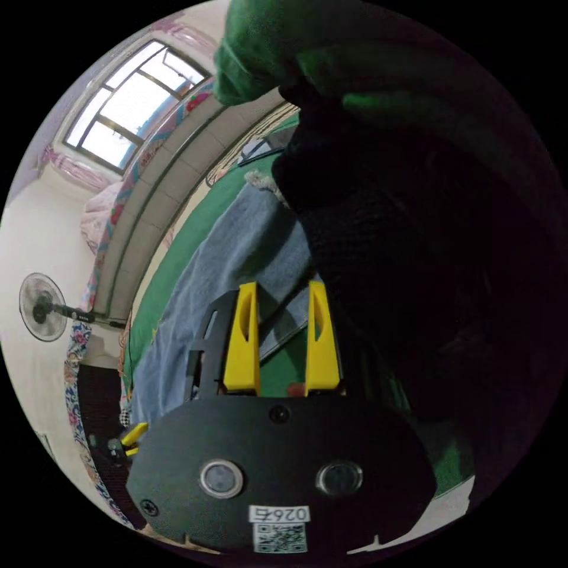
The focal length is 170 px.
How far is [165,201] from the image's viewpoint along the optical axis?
1.069 m

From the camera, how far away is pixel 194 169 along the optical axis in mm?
1029

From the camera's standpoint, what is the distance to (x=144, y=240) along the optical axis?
1.165 m

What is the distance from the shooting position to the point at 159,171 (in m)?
0.872

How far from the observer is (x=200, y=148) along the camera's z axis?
3.025 feet

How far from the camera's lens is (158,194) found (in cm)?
99.4
